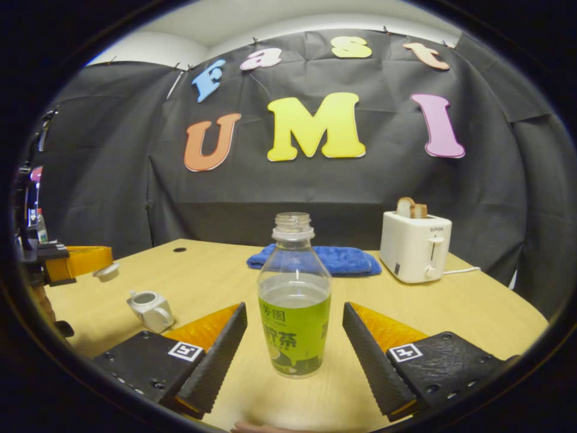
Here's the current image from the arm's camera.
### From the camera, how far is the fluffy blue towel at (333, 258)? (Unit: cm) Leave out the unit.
49.3

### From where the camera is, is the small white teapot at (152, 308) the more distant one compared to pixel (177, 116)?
No.

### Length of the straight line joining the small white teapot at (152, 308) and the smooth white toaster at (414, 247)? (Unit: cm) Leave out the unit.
48.6

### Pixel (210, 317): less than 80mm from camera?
No.

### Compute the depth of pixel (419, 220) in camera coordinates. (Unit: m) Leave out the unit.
0.348

